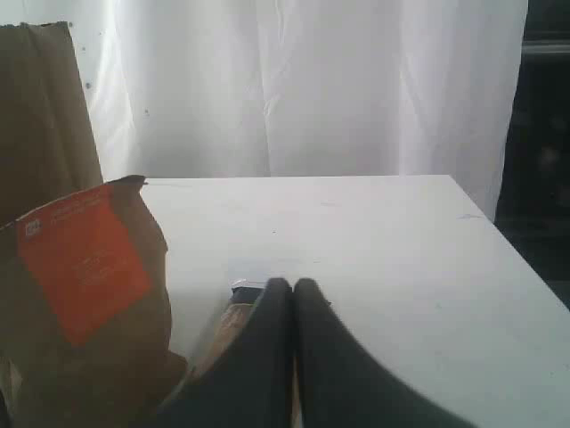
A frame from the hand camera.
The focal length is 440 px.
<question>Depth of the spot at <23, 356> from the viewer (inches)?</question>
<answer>Approximately 10.2 in</answer>
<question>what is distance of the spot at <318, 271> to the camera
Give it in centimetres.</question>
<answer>Approximately 50.0 cm</answer>
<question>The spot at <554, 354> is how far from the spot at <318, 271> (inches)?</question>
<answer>Approximately 9.1 in</answer>
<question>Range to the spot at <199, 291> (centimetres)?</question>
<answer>Approximately 46.5 cm</answer>
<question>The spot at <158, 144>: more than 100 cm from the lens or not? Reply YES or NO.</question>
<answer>NO</answer>
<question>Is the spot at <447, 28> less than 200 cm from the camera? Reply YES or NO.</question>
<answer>YES</answer>
